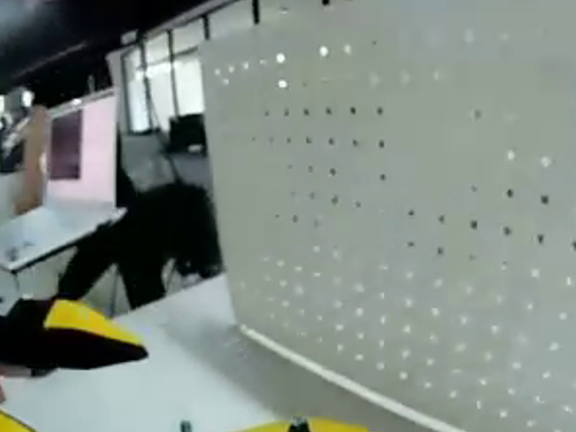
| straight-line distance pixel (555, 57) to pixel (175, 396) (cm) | 46 |
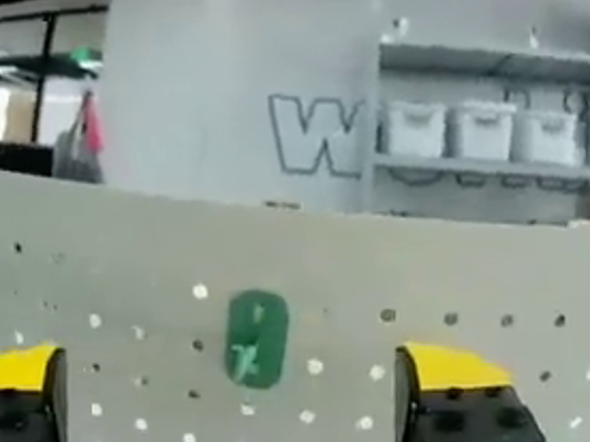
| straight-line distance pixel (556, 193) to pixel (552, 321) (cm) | 255 |
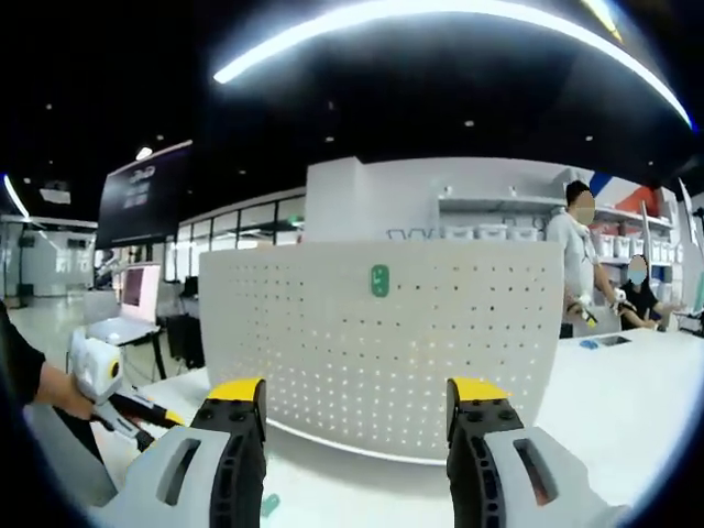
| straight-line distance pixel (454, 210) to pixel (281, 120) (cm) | 224 |
